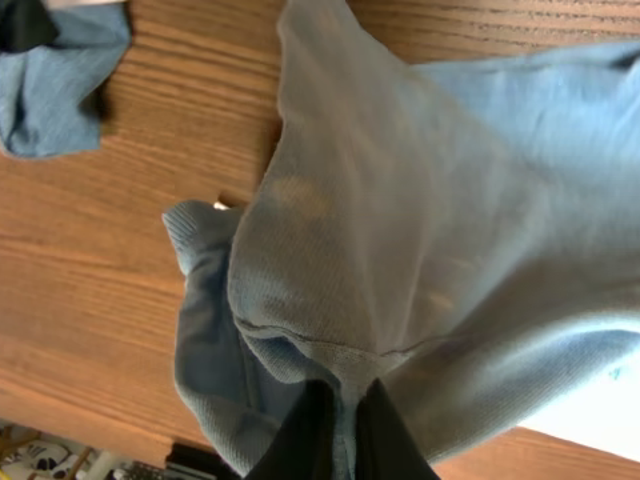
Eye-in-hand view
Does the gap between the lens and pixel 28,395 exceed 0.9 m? No.
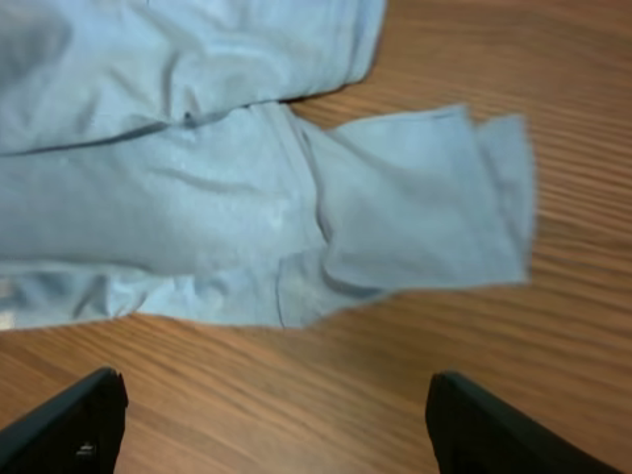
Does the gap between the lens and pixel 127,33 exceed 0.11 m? Yes.
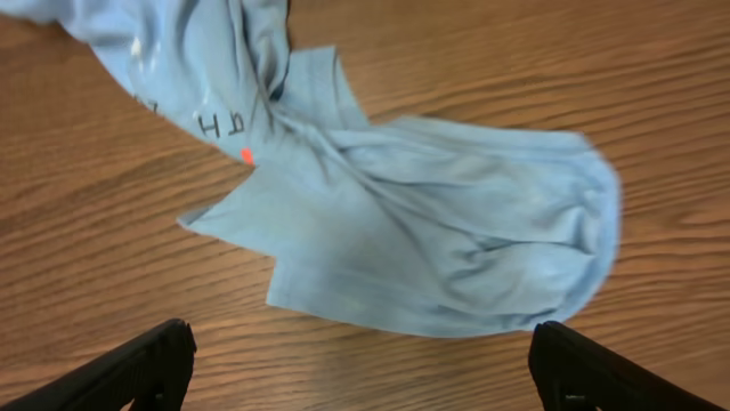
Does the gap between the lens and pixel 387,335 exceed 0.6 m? No.
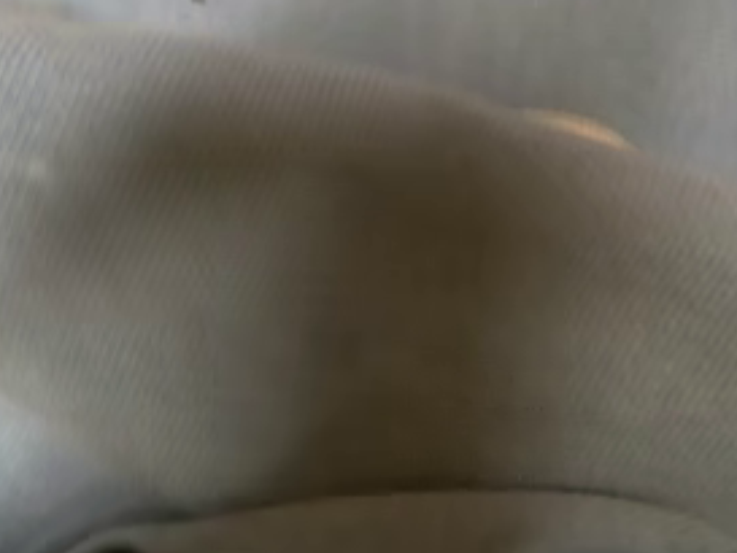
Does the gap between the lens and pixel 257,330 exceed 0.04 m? Yes.
